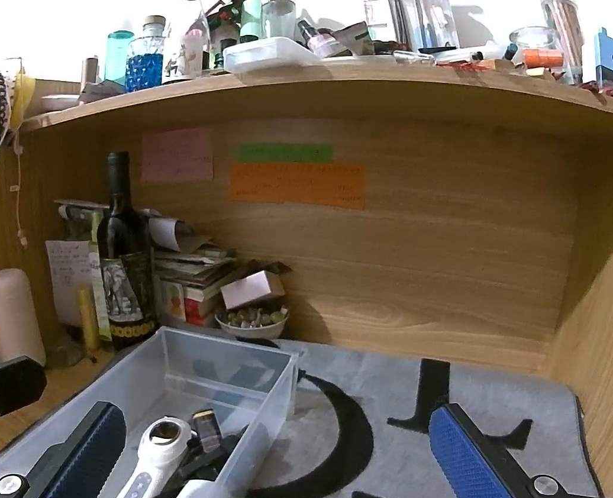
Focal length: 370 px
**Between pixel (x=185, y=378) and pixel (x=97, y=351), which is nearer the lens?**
pixel (x=185, y=378)

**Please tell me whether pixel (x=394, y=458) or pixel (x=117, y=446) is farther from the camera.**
pixel (x=394, y=458)

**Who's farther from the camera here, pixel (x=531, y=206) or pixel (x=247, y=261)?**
pixel (x=247, y=261)

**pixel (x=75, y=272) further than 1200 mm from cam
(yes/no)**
no

